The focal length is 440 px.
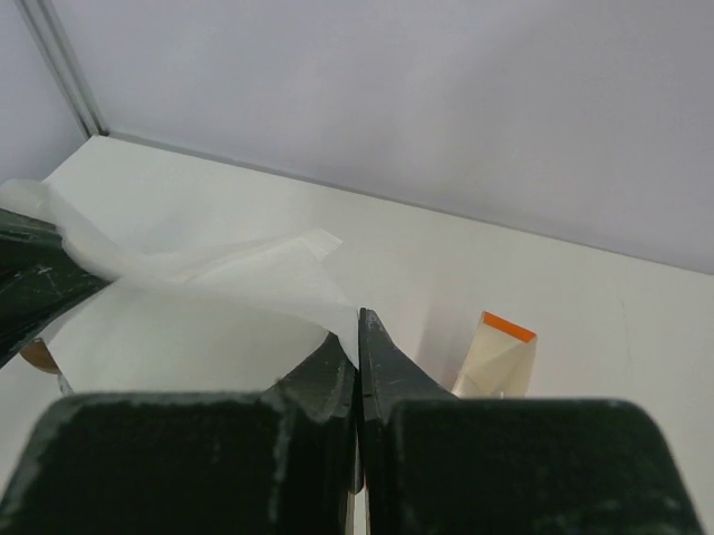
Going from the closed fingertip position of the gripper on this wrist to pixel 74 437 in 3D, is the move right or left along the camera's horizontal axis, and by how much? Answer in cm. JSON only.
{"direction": "left", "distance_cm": 2.0}

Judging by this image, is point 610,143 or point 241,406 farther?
point 610,143

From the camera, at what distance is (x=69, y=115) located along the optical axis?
2.345 feet

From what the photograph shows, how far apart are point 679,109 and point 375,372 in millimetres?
567

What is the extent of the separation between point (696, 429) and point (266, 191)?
2.105 ft

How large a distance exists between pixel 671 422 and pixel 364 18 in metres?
0.585

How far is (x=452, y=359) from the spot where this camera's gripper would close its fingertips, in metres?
0.401

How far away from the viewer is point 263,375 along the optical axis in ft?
0.486

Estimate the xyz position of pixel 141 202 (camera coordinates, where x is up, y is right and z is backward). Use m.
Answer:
(0.102, -0.332, -0.652)

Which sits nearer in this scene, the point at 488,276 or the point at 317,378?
the point at 317,378

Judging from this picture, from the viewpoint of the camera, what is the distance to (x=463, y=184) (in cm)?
64.6

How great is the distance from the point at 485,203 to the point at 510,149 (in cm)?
10.0

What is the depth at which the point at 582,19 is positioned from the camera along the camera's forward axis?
444mm

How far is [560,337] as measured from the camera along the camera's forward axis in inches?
21.82

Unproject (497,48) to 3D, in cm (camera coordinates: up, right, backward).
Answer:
(25.0, 15.2, -48.8)

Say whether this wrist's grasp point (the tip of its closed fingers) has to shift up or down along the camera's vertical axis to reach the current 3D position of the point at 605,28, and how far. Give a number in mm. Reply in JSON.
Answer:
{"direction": "up", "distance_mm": 267}

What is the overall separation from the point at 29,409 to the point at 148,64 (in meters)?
0.486

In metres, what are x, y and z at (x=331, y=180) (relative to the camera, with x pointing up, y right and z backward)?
(0.147, -0.049, -0.712)

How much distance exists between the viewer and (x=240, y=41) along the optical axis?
0.568m

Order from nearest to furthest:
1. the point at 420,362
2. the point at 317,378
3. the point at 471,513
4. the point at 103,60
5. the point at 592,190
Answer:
1. the point at 471,513
2. the point at 317,378
3. the point at 420,362
4. the point at 592,190
5. the point at 103,60

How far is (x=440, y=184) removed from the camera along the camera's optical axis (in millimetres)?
658

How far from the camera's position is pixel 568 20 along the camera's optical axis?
1.472ft

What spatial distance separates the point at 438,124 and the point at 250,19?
27.3 cm

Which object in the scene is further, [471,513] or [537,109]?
[537,109]

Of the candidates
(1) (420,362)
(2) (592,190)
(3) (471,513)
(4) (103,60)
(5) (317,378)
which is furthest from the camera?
(4) (103,60)

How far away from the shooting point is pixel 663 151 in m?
0.524

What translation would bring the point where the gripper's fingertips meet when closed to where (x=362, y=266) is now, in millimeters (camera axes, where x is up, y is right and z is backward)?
(21, 1, -453)
